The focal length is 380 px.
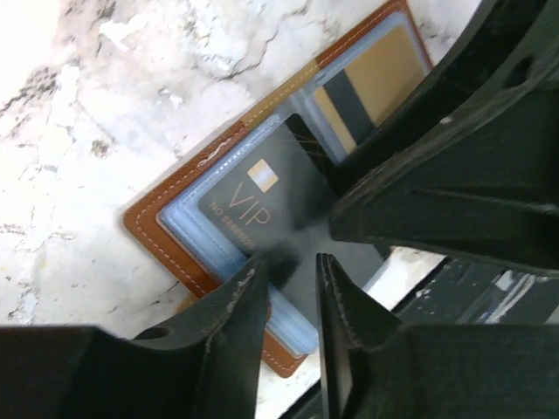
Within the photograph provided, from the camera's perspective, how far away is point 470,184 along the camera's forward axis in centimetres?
11.6

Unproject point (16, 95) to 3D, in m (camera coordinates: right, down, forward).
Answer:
(-0.079, -0.034, 0.120)

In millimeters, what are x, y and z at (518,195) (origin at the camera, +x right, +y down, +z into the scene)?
(73, -4, 110)

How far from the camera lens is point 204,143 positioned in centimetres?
14.7

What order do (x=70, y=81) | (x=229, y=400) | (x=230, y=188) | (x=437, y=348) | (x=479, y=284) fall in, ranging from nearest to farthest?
(x=437, y=348)
(x=229, y=400)
(x=70, y=81)
(x=230, y=188)
(x=479, y=284)

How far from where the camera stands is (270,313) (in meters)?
0.165

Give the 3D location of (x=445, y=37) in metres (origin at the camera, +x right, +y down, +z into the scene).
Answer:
(0.089, -0.092, 0.196)

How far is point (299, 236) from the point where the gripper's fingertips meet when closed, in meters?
0.016

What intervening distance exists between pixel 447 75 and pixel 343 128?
4.7 cm

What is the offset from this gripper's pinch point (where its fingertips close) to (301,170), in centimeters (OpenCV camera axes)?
(0.4, -3.7, 0.8)

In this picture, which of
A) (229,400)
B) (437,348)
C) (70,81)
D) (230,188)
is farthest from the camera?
(230,188)

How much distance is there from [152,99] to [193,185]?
0.033 metres

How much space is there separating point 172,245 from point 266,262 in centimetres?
3.6

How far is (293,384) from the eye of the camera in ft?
0.607

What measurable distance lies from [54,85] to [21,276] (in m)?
0.062

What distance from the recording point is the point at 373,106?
17.2cm

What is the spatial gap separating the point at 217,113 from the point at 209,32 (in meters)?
0.029

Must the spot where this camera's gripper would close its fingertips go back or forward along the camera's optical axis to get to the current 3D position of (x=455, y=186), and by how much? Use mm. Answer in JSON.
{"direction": "back", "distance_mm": 31}

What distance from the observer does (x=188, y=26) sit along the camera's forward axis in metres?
0.139

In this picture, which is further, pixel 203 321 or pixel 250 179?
pixel 250 179

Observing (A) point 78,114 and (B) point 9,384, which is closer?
(B) point 9,384

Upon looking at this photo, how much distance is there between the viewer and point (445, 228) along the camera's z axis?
12.8cm

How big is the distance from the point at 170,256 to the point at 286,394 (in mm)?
94

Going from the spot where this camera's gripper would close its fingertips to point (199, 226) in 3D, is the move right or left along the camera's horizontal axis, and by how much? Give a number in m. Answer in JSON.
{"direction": "left", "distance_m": 0.036}

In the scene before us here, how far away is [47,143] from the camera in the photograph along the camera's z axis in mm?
126

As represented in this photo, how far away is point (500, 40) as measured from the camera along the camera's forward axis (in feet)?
0.420

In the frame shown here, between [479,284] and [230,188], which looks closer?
[230,188]
